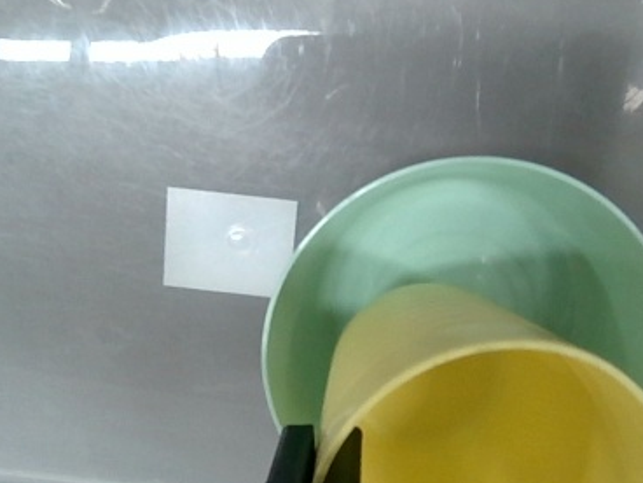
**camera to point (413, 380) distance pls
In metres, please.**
Roughly 0.234m.

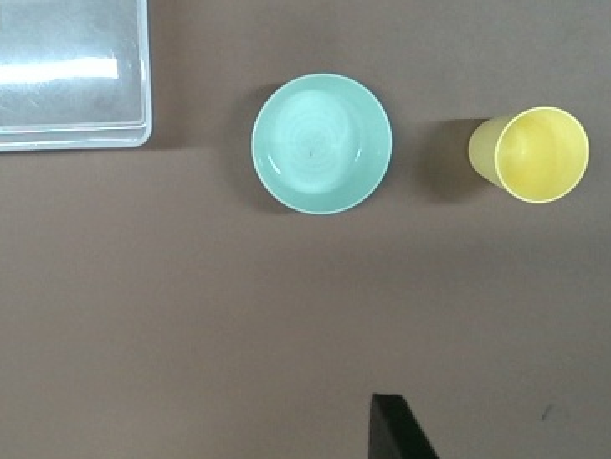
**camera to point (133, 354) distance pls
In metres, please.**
Roughly 0.611m.

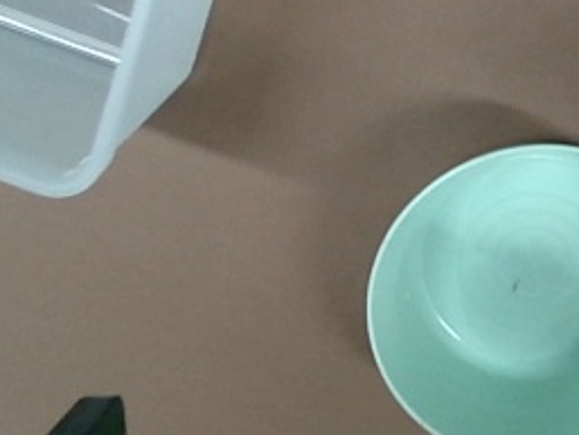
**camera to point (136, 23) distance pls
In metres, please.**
Roughly 0.234m.

